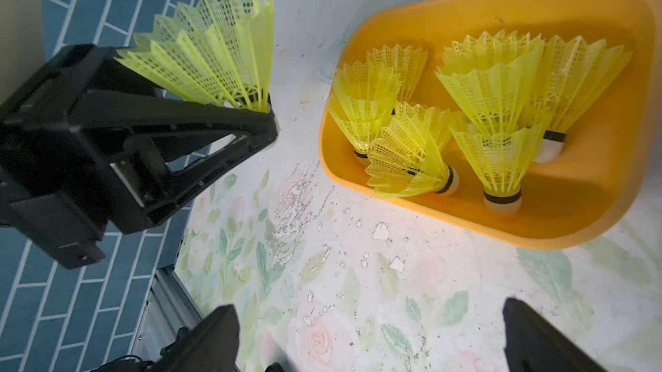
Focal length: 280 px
(1) Compute the distance between the fingertips and the shuttlecock at <205, 52>.
Solution: Approximately 12.7 cm.
